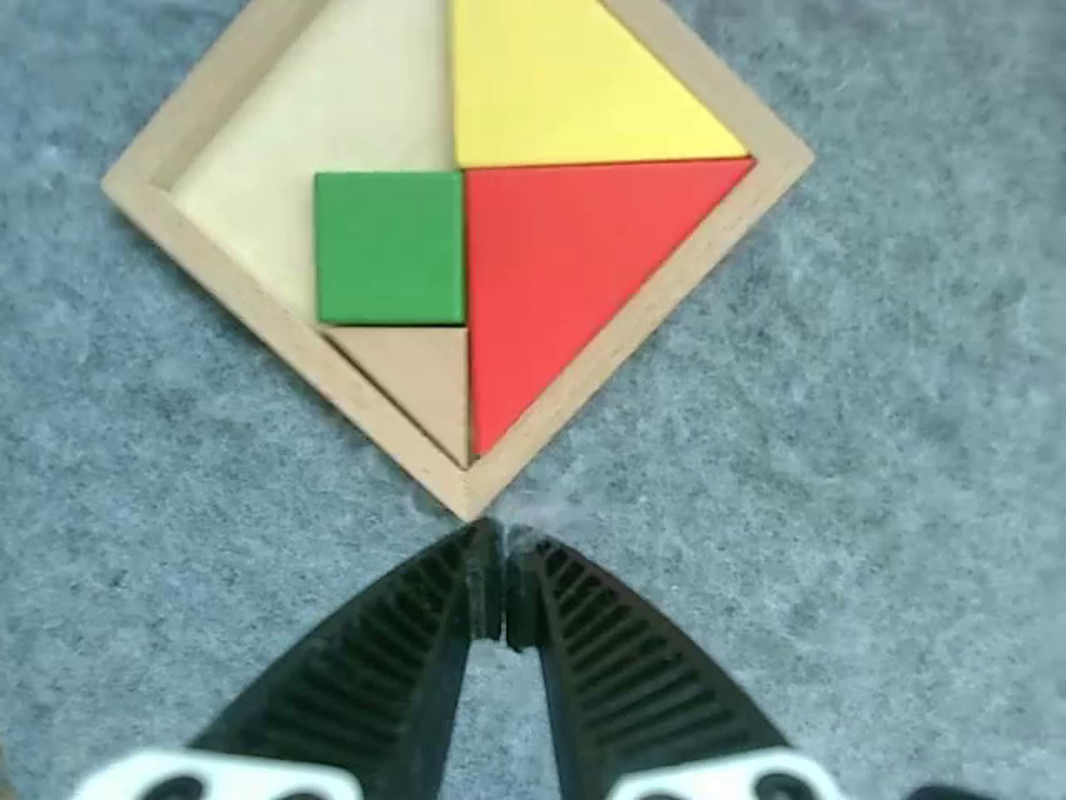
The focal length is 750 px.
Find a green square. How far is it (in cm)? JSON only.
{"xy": [388, 247], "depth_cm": 17.7}
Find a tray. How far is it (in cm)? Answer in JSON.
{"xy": [250, 310], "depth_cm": 18.1}
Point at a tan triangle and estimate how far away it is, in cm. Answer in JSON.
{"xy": [418, 374], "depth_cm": 18.3}
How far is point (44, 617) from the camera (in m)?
0.199
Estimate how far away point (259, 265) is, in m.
0.183
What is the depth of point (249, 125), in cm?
18.2
